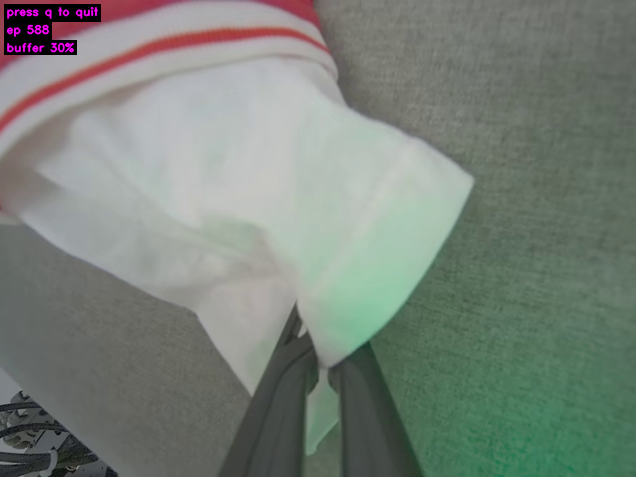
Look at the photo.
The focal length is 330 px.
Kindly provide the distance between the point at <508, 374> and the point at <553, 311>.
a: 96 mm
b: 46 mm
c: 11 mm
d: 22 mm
d
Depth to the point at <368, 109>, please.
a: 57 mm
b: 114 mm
b
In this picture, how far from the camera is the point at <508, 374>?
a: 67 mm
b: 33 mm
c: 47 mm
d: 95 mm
d
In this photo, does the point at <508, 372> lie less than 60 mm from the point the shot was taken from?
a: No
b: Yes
a
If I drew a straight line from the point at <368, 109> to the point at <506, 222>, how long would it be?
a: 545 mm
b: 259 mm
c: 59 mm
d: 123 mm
c
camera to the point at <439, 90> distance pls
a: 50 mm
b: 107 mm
b
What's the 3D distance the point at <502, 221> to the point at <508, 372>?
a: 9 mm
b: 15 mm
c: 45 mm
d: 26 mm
c
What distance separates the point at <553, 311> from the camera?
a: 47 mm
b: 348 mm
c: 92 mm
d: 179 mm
c
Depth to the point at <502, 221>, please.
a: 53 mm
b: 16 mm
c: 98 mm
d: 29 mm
c
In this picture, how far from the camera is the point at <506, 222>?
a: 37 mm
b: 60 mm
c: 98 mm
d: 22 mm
c
